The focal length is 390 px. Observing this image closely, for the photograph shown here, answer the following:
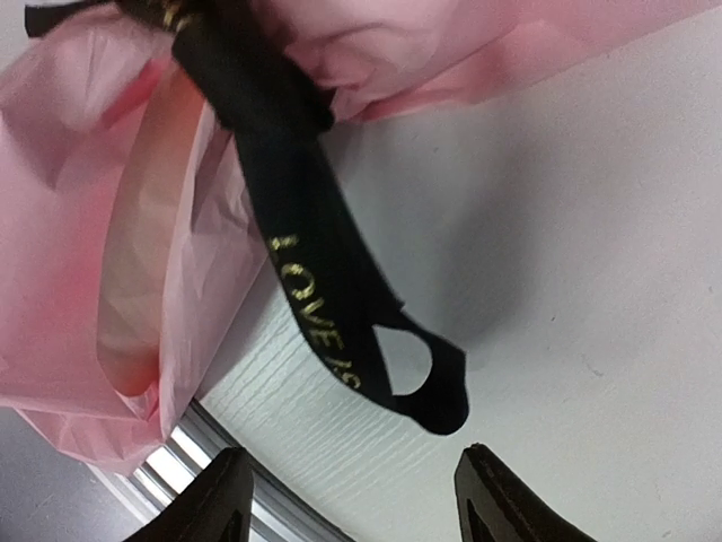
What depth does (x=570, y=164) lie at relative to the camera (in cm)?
13.5

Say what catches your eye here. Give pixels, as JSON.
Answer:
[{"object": "metal rail", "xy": [169, 452]}]

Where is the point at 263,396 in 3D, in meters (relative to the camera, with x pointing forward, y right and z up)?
(0.168, -0.041, -0.057)

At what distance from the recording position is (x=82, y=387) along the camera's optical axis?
0.122m

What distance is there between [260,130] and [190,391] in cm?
9.2

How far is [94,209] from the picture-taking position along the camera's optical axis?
0.299ft

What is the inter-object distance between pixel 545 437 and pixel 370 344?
111 mm

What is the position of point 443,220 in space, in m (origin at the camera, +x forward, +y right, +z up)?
(0.146, 0.035, 0.020)

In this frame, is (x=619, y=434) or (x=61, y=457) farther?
(x=61, y=457)

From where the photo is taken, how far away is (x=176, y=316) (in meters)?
0.104

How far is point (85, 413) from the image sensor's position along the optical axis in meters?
0.124

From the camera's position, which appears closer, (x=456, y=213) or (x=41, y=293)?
(x=41, y=293)

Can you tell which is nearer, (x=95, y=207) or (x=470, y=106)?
(x=95, y=207)

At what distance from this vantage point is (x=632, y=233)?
0.135 meters

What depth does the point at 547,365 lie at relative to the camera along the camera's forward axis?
0.486ft

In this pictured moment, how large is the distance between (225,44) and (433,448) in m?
0.169

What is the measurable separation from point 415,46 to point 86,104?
0.280 ft

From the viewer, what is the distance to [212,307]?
0.108 meters
